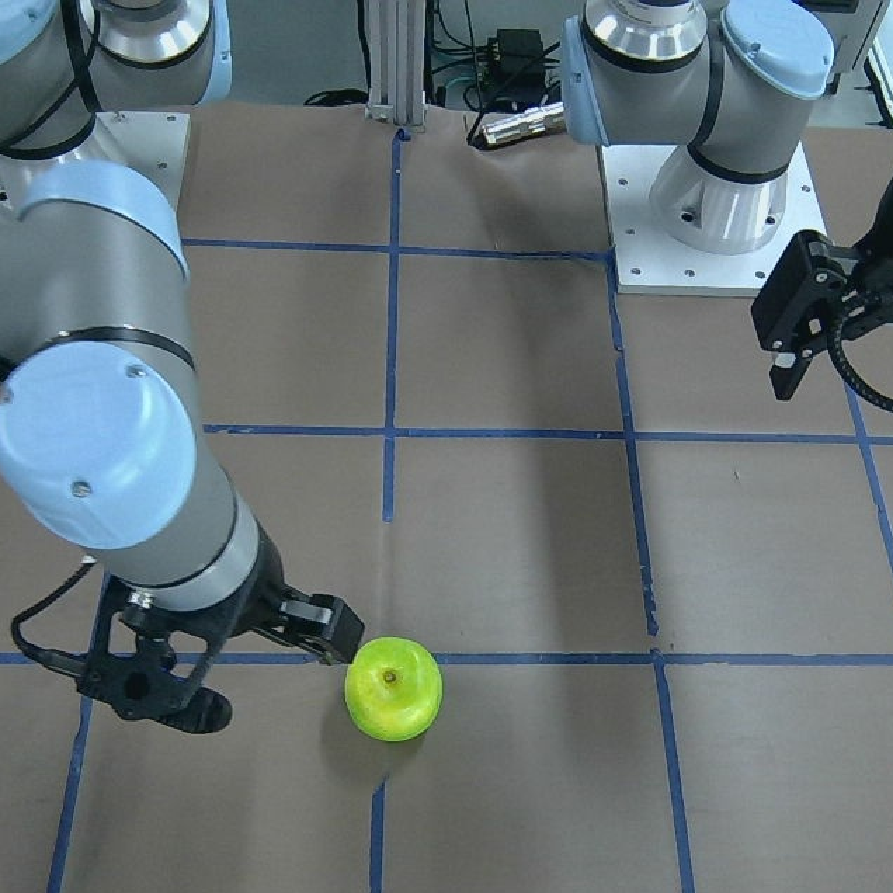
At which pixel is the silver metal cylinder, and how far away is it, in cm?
(531, 121), 117.9 cm
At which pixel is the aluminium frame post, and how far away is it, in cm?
(396, 28), 109.0 cm
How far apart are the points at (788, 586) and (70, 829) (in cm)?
65.0
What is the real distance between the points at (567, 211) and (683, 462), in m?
0.358
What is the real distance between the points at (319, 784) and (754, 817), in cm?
35.7
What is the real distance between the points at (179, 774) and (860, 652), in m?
0.598
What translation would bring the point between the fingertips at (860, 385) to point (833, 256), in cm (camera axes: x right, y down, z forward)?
-5.0, -4.9, -9.2
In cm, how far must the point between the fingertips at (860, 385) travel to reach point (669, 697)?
37.7
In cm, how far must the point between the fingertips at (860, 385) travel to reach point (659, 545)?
38.1
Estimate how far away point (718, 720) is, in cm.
83.8
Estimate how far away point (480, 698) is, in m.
0.837
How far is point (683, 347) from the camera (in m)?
1.043
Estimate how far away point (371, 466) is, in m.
0.950
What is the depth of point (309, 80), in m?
2.261
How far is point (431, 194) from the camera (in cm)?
114.4
